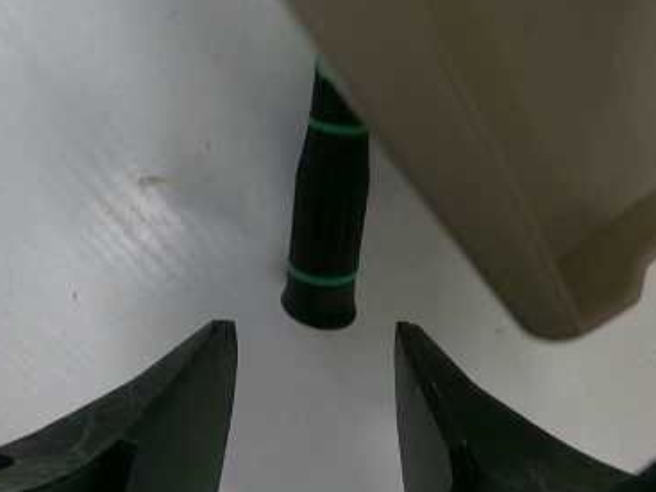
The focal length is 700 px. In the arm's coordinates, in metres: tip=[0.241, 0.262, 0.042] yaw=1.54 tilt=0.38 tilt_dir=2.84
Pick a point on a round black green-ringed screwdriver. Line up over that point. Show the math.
Round black green-ringed screwdriver: pixel (329, 210)
Going straight down, the gripper lands at: (307, 300)
Error right in the picture: about 0.005 m
Error up in the picture: about 0.021 m
Picture right, in the arm's axes = (cos(yaw), sin(yaw)) = (cos(1.54), sin(1.54)) = (0.031, 1.000)
Picture up, in the arm's axes = (-sin(yaw), cos(yaw)) = (-1.000, 0.031)
Move = error right * picture right + error up * picture up = 0.005 * (0.031, 1.000) + 0.021 * (-1.000, 0.031) = (-0.021, 0.006) m
New position = tip + move = (0.241, 0.262) + (-0.021, 0.006) = (0.220, 0.268) m
Distance to move = sqrt((-0.021)^2 + 0.006^2) = 0.022 m
Lined up before the move (within 0.02 m)? 0.022 >= 0.02, so no
